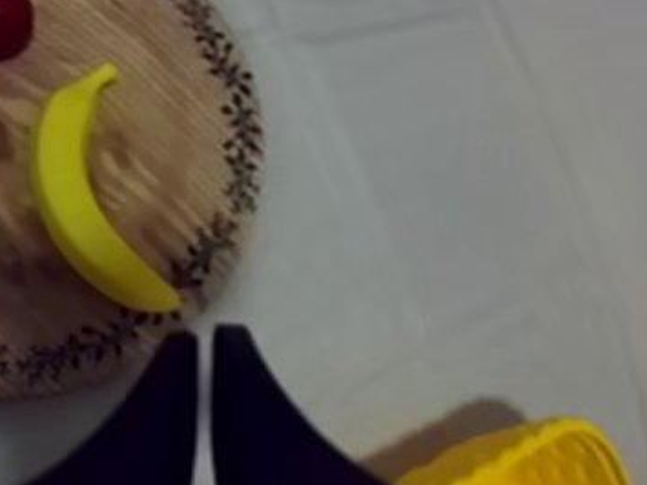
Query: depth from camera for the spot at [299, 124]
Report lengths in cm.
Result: 45.2 cm
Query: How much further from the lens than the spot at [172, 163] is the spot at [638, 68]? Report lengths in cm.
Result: 9.4 cm
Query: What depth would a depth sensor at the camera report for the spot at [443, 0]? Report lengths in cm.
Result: 52.6 cm
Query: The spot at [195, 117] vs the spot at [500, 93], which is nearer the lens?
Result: The spot at [195, 117]
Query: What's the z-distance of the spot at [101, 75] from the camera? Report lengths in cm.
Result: 38.4 cm
